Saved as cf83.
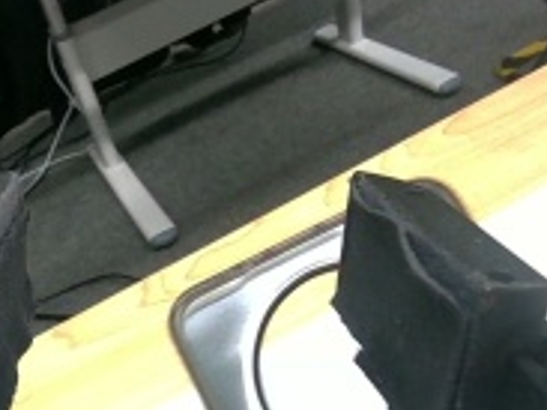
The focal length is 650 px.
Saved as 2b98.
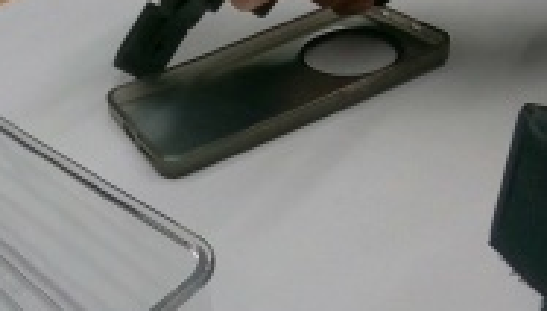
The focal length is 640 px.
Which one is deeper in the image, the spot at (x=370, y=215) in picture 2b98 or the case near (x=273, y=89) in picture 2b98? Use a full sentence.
Between the case near (x=273, y=89) in picture 2b98 and the spot at (x=370, y=215) in picture 2b98, the greater distance from the camera belongs to the case near (x=273, y=89) in picture 2b98.
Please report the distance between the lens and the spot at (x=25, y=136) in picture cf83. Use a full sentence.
From the lens, the spot at (x=25, y=136) in picture cf83 is about 1.94m away.
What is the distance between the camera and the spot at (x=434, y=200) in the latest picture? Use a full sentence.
The z-distance from the camera to the spot at (x=434, y=200) in the latest picture is 0.26m.
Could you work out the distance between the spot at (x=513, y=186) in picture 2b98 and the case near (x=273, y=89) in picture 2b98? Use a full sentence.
The actual distance between the spot at (x=513, y=186) in picture 2b98 and the case near (x=273, y=89) in picture 2b98 is close to 0.24m.
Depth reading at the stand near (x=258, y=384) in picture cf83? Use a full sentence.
The camera sees the stand near (x=258, y=384) in picture cf83 at a depth of 0.16m.
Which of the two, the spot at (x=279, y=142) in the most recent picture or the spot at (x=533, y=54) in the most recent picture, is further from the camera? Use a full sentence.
Checking the spot at (x=279, y=142) in the most recent picture against the spot at (x=533, y=54) in the most recent picture, the farther from the camera turns out to be the spot at (x=533, y=54) in the most recent picture.
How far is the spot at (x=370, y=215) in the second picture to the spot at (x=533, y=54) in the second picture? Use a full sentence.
The direct distance between the spot at (x=370, y=215) in the second picture and the spot at (x=533, y=54) in the second picture works out to 0.15m.
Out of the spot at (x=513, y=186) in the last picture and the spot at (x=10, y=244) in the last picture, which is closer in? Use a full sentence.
Of the spot at (x=10, y=244) in the last picture and the spot at (x=513, y=186) in the last picture, the one nearer the lens is the spot at (x=513, y=186) in the last picture.
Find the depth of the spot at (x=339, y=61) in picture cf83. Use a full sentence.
The photo places the spot at (x=339, y=61) in picture cf83 at a depth of 1.89m.
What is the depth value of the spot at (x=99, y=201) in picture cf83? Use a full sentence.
Measured from the camera, the spot at (x=99, y=201) in picture cf83 is 1.60m away.
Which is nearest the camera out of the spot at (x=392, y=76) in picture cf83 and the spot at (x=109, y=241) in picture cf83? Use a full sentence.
Between the spot at (x=392, y=76) in picture cf83 and the spot at (x=109, y=241) in picture cf83, the lens is nearest to the spot at (x=109, y=241) in picture cf83.
